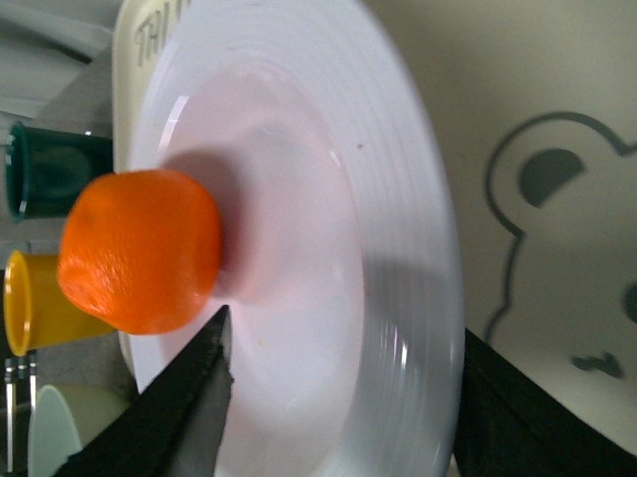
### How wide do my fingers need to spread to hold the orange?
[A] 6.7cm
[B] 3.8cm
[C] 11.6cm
A

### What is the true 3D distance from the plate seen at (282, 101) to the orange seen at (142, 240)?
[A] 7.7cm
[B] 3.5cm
A

